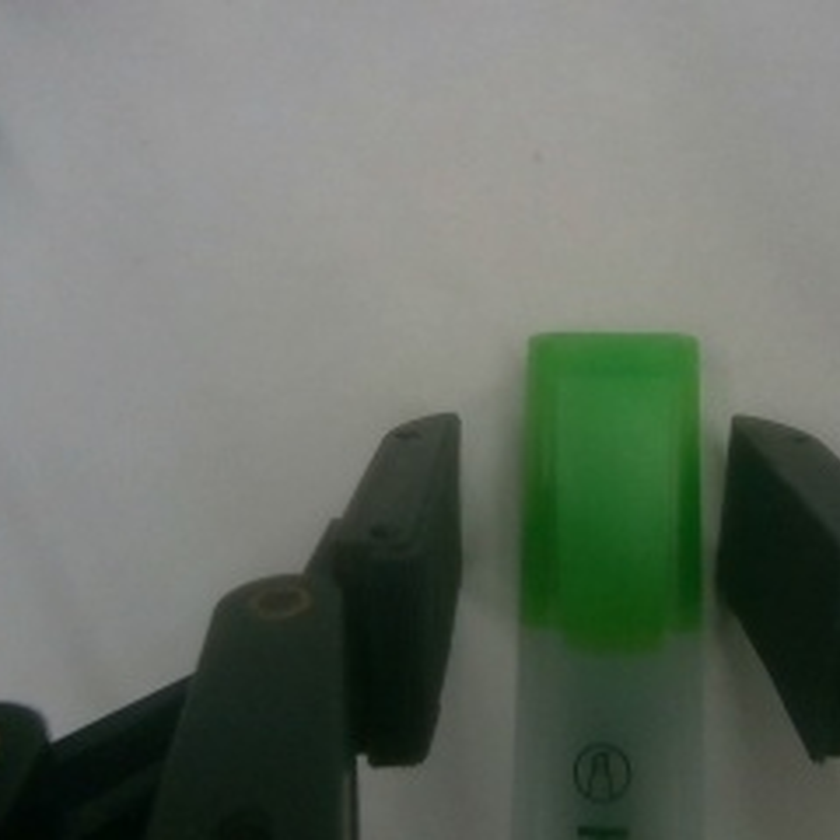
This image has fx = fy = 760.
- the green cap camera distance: 0.095 meters
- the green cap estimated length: 0.040 meters
